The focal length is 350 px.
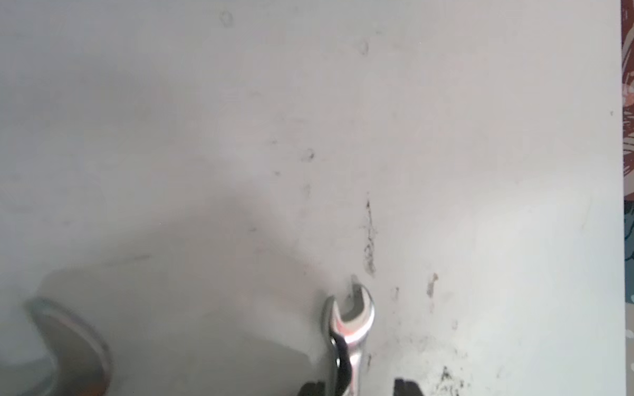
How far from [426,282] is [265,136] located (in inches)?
2.70

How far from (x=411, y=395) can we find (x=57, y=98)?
0.093 m

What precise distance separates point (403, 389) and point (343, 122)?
0.067 metres

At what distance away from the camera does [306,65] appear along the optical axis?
3.61 inches

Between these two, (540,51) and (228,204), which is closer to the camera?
(228,204)

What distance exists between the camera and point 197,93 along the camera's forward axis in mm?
78

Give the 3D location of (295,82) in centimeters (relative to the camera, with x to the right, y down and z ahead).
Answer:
(-0.5, -2.7, 9.0)

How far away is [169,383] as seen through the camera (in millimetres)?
76

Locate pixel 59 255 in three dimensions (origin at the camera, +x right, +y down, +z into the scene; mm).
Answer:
(-45, 9, 67)

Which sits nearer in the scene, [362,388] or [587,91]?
[362,388]

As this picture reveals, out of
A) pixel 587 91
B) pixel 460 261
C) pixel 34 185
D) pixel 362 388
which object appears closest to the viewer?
pixel 34 185

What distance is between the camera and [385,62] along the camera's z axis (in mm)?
105

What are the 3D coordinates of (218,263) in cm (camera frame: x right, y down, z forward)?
(-2.1, 1.3, 8.0)

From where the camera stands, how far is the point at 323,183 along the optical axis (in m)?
0.095

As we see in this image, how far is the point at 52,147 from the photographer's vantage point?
0.219 ft

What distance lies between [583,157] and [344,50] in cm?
16.5

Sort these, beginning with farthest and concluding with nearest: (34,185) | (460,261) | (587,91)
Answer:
(587,91)
(460,261)
(34,185)

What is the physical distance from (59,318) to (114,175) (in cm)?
2.5

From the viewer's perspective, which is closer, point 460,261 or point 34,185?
point 34,185

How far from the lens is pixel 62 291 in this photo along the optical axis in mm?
68

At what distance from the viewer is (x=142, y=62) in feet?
0.240

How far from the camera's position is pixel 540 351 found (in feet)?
0.528
